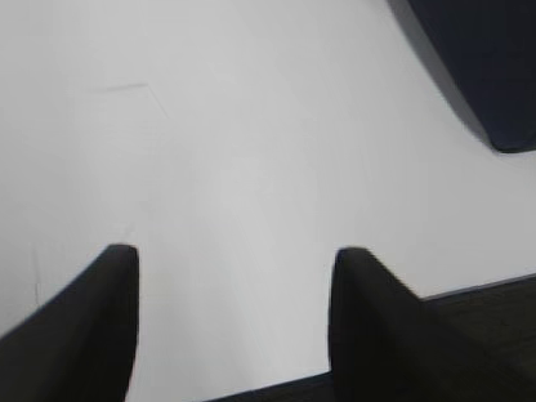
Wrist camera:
With respect to the gripper, is the lunch bag at pixel (521,14) located on the left or on the right?
=> Right.
Estimate the vertical offset, in the tool frame, from the end-effector axis to the lunch bag at pixel (521,14).
=> Up 2.7 cm.
How much approach distance remains between the fingertips and the lunch bag at pixel (521,14)?
=> 23.9 cm.
